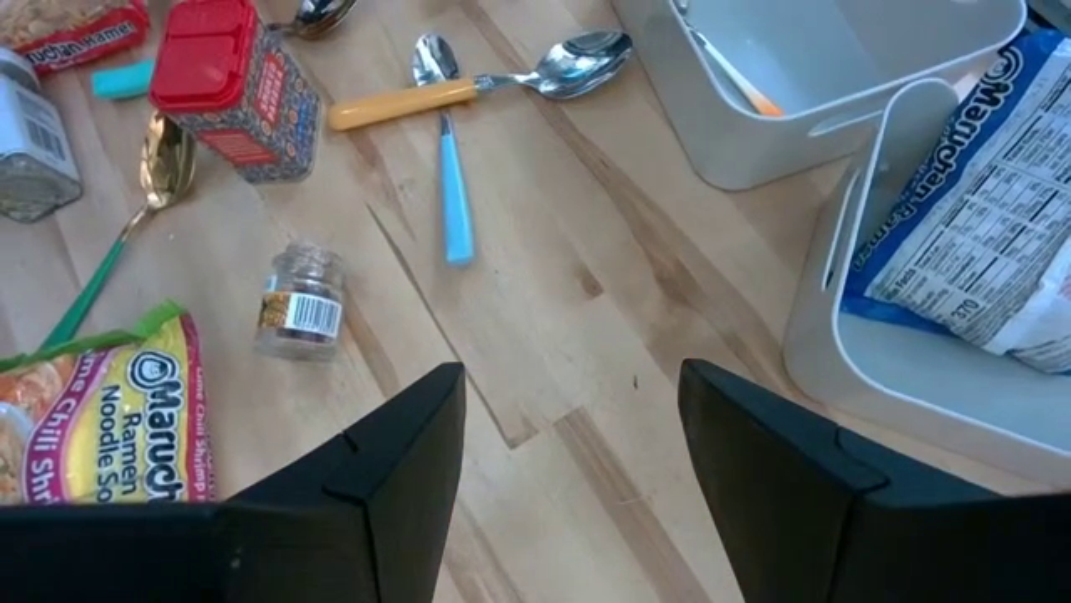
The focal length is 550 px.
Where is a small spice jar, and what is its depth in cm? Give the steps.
Position in the image: (298, 320)
Edge pixels: (292, 359), (313, 245)
Apparent size = sqrt((313 - 292)^2 + (359 - 245)^2) = 116 px
True size ≈ 6.1 cm
Depth = focal length * true size / apparent size = 550 * 6.1 / 116 = 28.9 cm
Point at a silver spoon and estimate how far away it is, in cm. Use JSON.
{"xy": [298, 27], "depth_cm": 36.1}
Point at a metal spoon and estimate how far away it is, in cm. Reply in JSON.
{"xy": [586, 59], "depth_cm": 31.8}
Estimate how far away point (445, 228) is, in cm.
31.3
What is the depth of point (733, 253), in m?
0.297
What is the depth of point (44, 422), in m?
0.257
